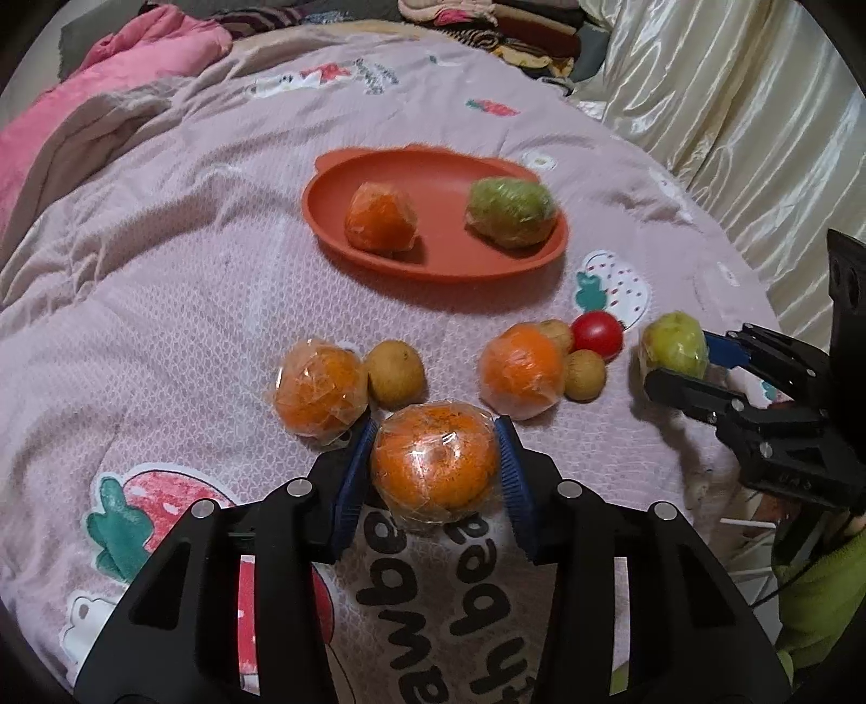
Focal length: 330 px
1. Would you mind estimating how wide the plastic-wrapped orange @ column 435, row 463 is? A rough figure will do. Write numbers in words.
four centimetres
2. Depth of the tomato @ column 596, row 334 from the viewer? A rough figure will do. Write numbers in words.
sixteen centimetres
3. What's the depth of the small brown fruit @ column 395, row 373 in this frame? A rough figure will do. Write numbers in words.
thirteen centimetres
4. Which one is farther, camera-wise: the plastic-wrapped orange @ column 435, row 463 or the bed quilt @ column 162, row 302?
the bed quilt
